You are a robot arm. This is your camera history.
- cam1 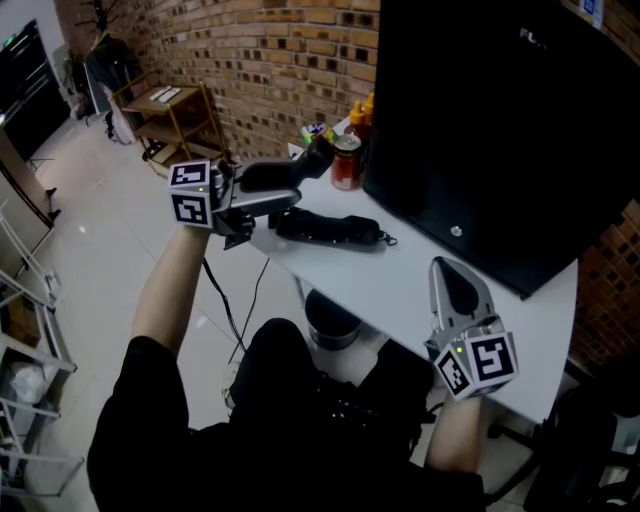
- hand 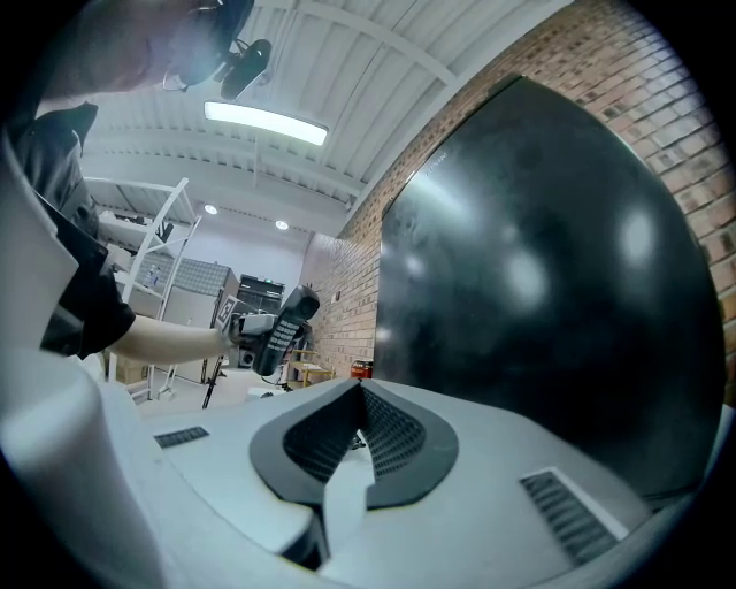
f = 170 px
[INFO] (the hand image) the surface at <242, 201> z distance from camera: 1.9 m.
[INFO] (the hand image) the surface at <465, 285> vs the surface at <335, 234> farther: The surface at <335, 234>.
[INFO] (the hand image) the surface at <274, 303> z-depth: 5.2 m.
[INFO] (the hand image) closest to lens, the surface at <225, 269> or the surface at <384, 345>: The surface at <384, 345>.
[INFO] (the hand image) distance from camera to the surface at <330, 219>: 2.1 m.
